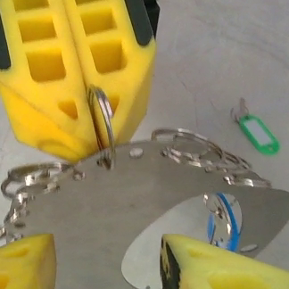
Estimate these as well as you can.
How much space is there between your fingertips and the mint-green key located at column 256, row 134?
285 millimeters
